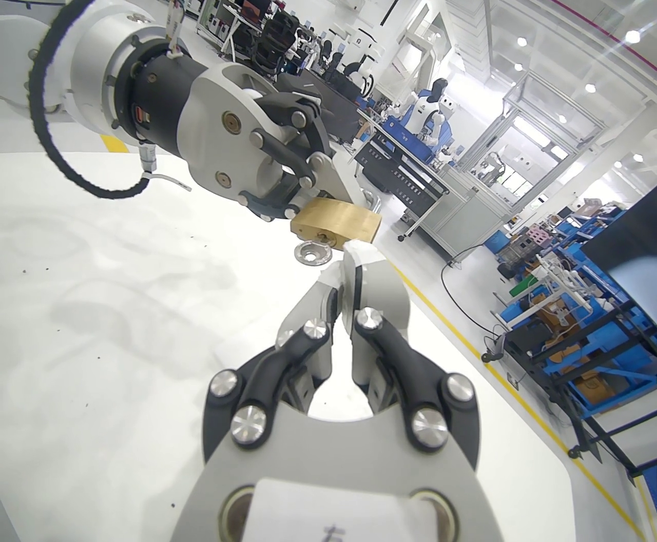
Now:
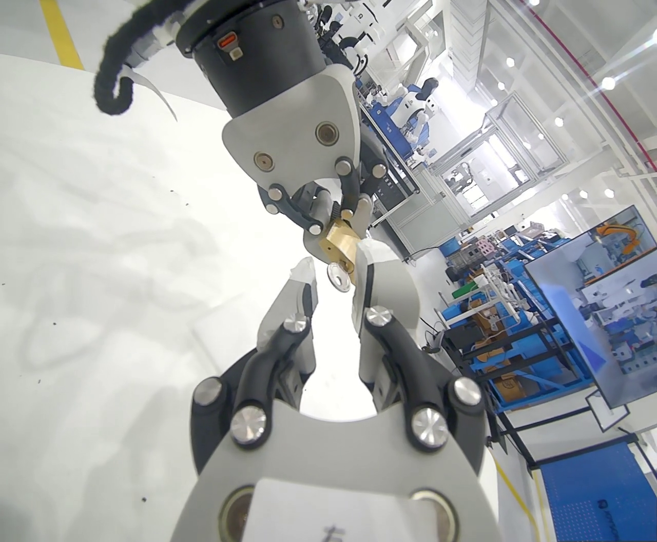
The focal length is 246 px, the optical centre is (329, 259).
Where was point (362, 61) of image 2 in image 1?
[369, 82]
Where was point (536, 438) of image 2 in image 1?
[632, 440]
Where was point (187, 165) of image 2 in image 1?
[204, 212]
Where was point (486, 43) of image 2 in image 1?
[492, 30]
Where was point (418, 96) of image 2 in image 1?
[429, 99]
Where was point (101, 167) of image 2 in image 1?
[133, 227]
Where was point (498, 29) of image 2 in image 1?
[501, 13]
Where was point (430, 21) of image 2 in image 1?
[430, 25]
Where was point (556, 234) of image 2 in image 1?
[616, 207]
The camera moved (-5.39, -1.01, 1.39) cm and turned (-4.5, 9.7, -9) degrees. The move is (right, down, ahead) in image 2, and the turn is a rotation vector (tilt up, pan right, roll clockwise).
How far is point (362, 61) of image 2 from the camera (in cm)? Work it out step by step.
Same point in image 1: (369, 82)
Lens distortion: too large to triangulate
Depth ≈ 404.8 cm
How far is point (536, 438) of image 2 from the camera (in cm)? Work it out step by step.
Same point in image 1: (632, 440)
Lens distortion: too large to triangulate
Depth ≈ 235.9 cm
